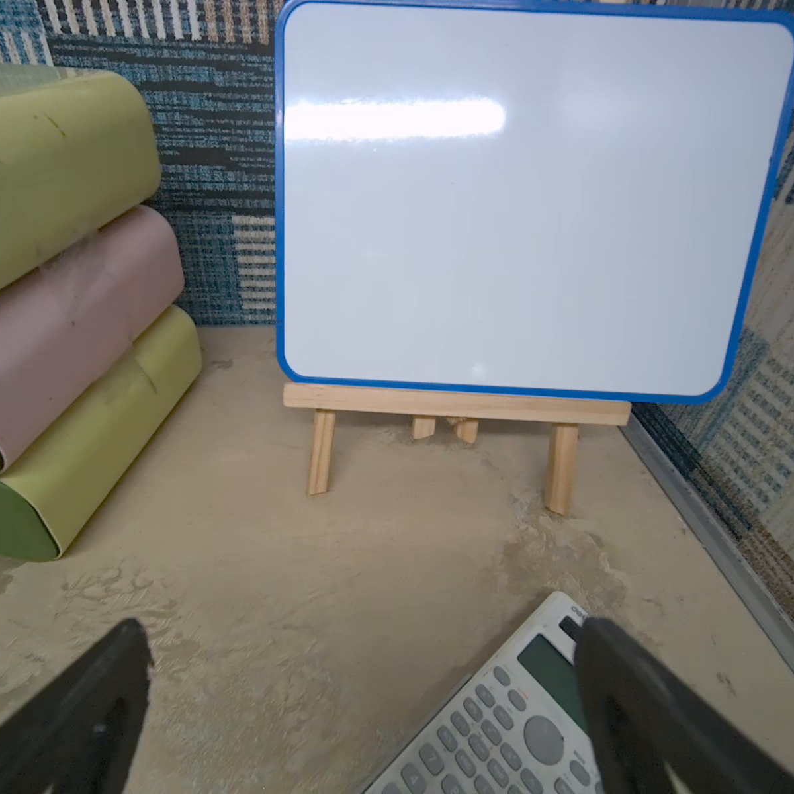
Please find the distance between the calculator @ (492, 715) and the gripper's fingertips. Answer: The calculator @ (492, 715) sits 0.176 m from the gripper's fingertips.
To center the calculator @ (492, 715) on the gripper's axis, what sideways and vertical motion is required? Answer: The in-plane displacement from the gripper axis to the calculator @ (492, 715) amounts to 0.063 m to the right and 0.148 m down.
